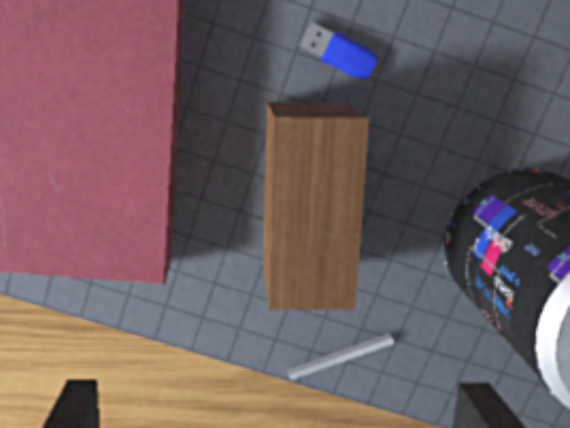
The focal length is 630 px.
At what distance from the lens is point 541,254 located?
0.800ft

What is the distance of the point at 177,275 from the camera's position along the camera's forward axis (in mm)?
326

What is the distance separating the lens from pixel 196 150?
308mm

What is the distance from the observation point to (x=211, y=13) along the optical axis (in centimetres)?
29.1

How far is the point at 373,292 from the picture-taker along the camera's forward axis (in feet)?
1.107

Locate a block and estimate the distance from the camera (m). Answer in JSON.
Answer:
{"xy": [313, 205], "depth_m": 0.264}

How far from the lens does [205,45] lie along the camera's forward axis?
0.295 m

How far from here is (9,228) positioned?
0.279 meters

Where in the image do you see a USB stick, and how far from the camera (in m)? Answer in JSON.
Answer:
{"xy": [339, 52], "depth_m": 0.293}

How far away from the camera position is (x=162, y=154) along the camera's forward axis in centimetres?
27.6
